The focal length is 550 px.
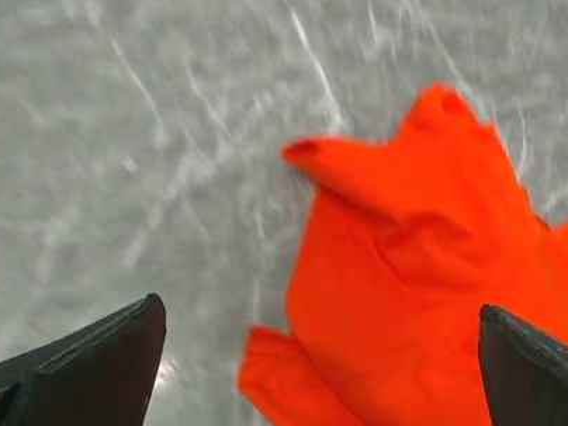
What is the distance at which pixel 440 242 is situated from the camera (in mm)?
335

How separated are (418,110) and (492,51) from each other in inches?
5.37

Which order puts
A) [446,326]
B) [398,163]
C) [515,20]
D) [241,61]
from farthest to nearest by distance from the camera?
[515,20] → [241,61] → [398,163] → [446,326]

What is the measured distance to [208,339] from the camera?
1.077 ft

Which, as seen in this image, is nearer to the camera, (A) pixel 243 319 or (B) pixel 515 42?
(A) pixel 243 319

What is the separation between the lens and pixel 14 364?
3.97 inches

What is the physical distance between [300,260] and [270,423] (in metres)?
0.101

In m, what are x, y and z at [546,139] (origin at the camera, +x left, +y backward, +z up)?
(-0.209, -0.424, 0.059)

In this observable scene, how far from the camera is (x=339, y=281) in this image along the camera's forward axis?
0.344 meters

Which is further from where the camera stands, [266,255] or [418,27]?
[418,27]

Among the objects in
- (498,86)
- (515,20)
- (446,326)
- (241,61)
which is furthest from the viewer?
(515,20)

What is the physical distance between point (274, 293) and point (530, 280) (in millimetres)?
158

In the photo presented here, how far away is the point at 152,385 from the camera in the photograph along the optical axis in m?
0.144

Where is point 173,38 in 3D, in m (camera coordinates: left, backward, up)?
(0.076, -0.401, 0.121)

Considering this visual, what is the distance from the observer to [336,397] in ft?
1.047

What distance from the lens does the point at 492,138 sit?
34.4 centimetres

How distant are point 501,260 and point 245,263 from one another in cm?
15.9

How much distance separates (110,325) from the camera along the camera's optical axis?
125 mm

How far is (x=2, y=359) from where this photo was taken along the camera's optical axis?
309 millimetres

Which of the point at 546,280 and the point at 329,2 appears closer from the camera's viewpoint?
the point at 546,280

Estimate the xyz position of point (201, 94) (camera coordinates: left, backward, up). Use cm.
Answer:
(5.5, -38.9, 8.0)

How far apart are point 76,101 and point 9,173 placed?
0.204 ft

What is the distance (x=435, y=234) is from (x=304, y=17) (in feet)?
0.659
